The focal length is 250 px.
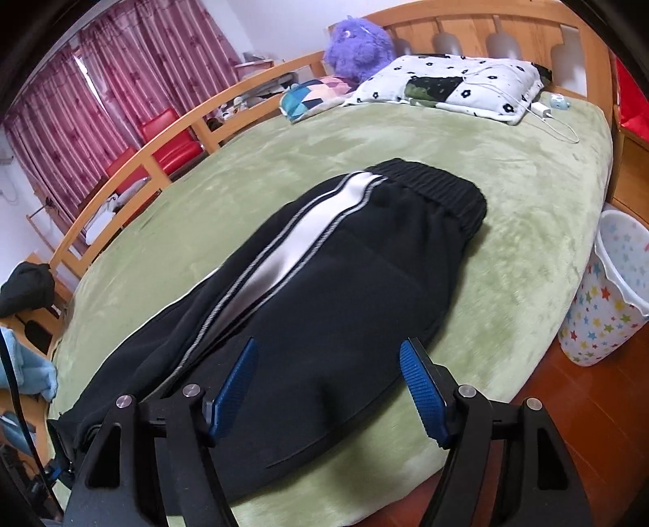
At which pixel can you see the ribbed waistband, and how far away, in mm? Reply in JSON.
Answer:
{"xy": [438, 187], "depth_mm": 211}

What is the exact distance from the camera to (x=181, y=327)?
0.22m

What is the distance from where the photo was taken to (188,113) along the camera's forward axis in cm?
77.9

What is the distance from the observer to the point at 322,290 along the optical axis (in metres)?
0.22

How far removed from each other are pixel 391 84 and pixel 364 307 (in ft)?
2.61

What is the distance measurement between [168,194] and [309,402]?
1042 millimetres

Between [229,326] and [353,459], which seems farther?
[229,326]

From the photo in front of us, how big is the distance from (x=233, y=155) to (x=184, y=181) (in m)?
0.26

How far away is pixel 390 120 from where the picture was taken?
52.3cm

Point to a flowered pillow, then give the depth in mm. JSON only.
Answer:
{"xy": [454, 85], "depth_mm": 440}

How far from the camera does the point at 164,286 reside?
1.320 feet

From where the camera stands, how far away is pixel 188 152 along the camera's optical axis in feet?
4.88

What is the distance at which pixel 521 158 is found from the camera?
276 millimetres

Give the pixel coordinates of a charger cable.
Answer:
(556, 122)

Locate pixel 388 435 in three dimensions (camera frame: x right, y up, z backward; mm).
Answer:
(43, -114, -150)

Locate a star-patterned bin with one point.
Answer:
(609, 292)

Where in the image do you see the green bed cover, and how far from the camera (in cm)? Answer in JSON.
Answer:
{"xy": [507, 170], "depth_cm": 26.8}

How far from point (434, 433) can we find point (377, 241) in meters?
0.18

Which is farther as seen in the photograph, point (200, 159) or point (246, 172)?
point (200, 159)

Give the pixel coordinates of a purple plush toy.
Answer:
[357,45]

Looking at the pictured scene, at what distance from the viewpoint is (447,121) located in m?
0.43

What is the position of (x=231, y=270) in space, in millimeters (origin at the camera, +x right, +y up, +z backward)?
(-102, 6, -248)

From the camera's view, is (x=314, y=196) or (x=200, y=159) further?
(x=200, y=159)
